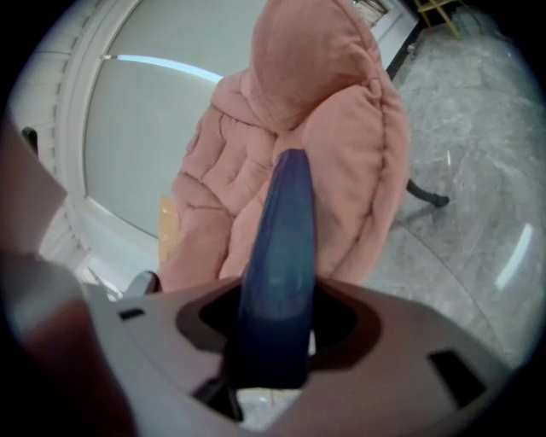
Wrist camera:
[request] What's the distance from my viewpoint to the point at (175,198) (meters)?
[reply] ~0.534 meters
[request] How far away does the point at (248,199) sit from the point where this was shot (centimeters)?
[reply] ~45.4 centimeters
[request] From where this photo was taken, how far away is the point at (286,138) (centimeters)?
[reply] ~30.0 centimeters
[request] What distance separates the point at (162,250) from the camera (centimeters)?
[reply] ~95.6 centimeters
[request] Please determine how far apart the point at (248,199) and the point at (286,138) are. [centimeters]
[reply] ~24.3 centimeters
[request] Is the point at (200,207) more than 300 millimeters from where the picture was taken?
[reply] Yes
